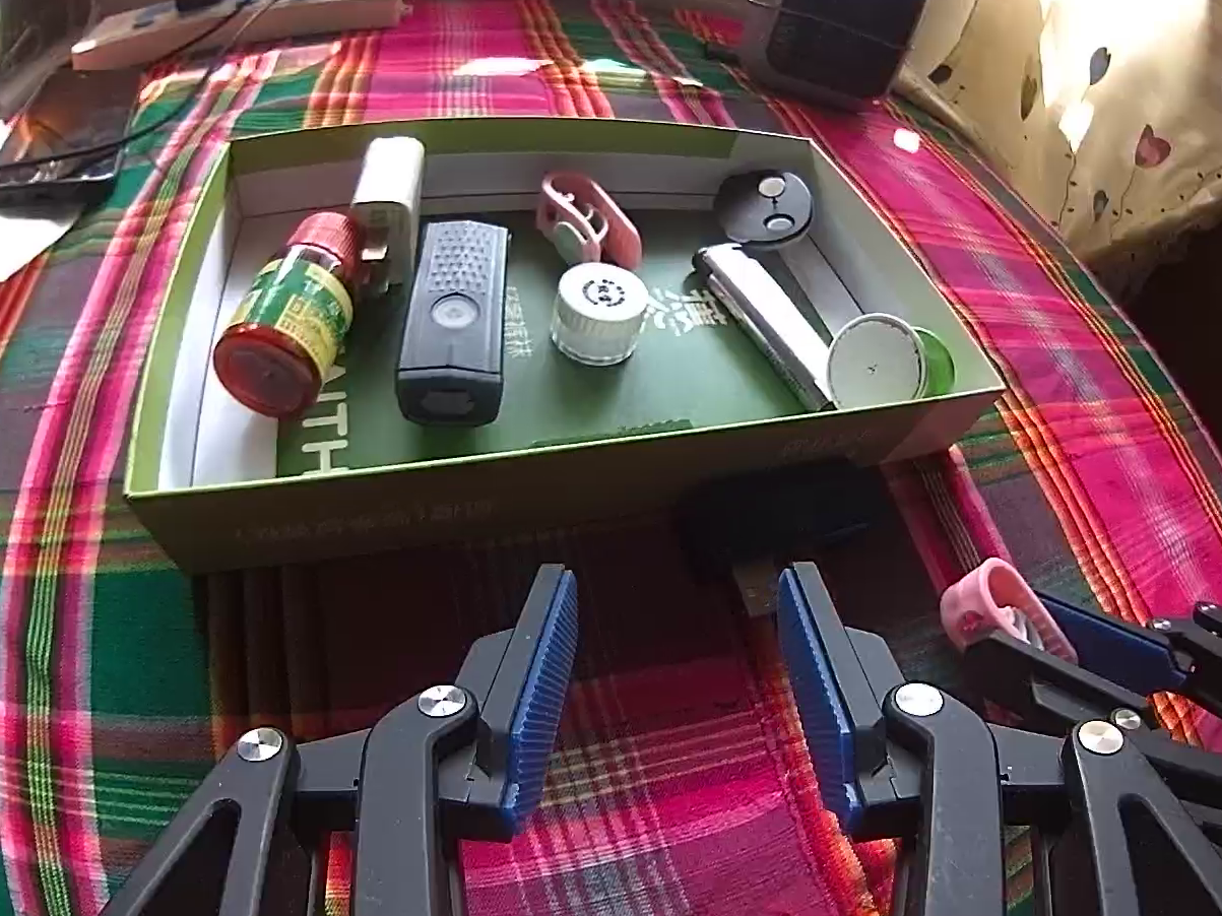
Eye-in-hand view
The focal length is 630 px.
Which side is the red-capped bottle at (290, 319) on compared to the small dark heater at (838, 9) in the image, right or left? Answer in JSON. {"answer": "left"}
To be at the small dark heater at (838, 9), must the green box at (472, 507) go farther from the camera or closer to it? Answer in JSON. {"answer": "farther"}
Is the white jar at (599, 314) broader than 0.015 metres? Answer in JSON. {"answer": true}
With the wrist camera held in place, toward which side should the power strip at (249, 19) be moved to centre it horizontally in the image? Answer in JSON. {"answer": "right"}
To reach the power strip at (249, 19), does the white jar at (599, 314) need to go left or right, judging by the image? Answer in JSON. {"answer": "left"}
Is the power strip at (249, 19) farther from the camera or closer to it than the white jar at (599, 314)? Answer in JSON. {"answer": "farther"}
Moving the small dark heater at (838, 9) so it sits at the red-capped bottle at (290, 319): farther from the camera, or closer to the camera? Answer in JSON. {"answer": "closer"}
